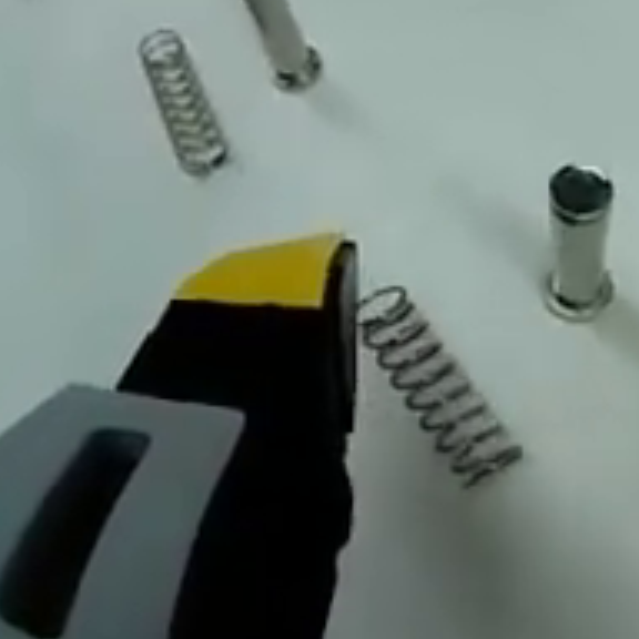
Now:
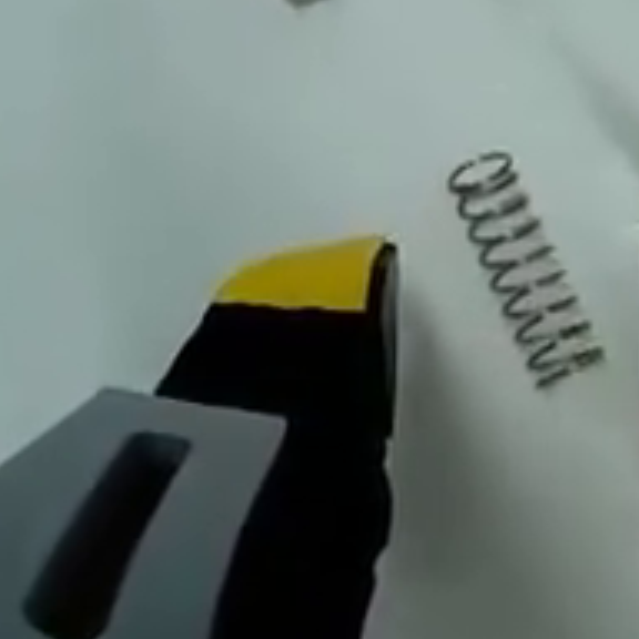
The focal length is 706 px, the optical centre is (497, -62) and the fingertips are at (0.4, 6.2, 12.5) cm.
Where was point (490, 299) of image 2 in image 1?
[406, 415]
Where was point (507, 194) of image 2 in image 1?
[407, 322]
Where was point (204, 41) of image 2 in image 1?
[121, 221]
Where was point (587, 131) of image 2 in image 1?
[475, 254]
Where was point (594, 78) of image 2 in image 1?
[475, 204]
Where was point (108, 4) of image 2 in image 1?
[33, 198]
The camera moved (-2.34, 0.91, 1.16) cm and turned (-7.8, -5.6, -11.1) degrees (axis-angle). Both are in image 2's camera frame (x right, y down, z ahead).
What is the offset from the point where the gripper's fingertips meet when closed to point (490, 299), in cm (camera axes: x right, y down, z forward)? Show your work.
Match in image 1: (406, 415)
Lens distortion: too large to triangulate
Depth by eye ≈ 13.6 cm
Right of the camera ≈ -0.2 cm
Down from the camera ≈ 7.7 cm
From the fingertips = (right, down, depth) - fingertips = (-0.2, 7.7, 13.6) - (0.4, 6.2, 12.5) = (-0.6, 1.5, 1.1) cm
If I closed now, would that point be between the fingertips? maybe
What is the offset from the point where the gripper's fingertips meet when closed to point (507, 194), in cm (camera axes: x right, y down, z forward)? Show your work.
Match in image 1: (407, 322)
Lens distortion: too large to triangulate
Depth by eye ≈ 15.2 cm
Right of the camera ≈ 0.2 cm
Down from the camera ≈ 5.8 cm
From the fingertips = (right, down, depth) - fingertips = (0.2, 5.8, 15.2) - (0.4, 6.2, 12.5) = (-0.2, -0.4, 2.7) cm
If I closed now, would that point be between the fingertips? no
